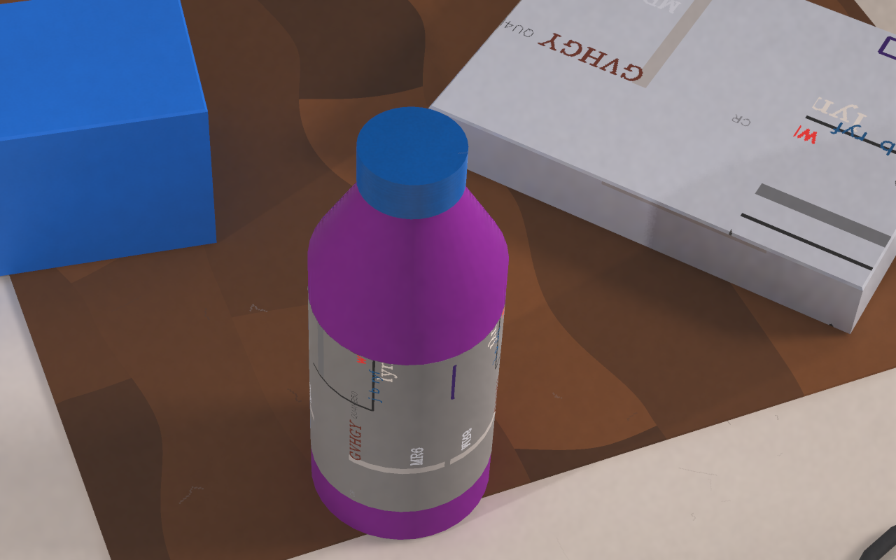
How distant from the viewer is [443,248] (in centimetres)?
54.9

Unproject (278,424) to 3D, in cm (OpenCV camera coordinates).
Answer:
(-5.5, 4.7, 65.7)

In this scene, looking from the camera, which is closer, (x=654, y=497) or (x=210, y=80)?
(x=654, y=497)

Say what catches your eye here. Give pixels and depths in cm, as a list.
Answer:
- bottle (405, 333): 55.5 cm

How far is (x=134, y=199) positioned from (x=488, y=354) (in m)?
0.163

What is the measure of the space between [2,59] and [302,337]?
0.447 feet

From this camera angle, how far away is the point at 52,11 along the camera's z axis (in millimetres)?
690

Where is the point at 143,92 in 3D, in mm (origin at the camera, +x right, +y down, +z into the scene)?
(-100, -62, 666)

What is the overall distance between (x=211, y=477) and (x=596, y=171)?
6.87 inches

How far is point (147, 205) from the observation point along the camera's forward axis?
687 mm

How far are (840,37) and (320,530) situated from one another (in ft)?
0.931

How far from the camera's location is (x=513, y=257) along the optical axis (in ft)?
2.331

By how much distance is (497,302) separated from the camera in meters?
0.569

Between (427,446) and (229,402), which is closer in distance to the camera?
(427,446)

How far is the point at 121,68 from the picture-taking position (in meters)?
0.673

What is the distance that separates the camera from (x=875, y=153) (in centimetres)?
71.9

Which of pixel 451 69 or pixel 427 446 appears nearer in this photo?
pixel 427 446

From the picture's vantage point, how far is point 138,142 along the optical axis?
0.664 meters
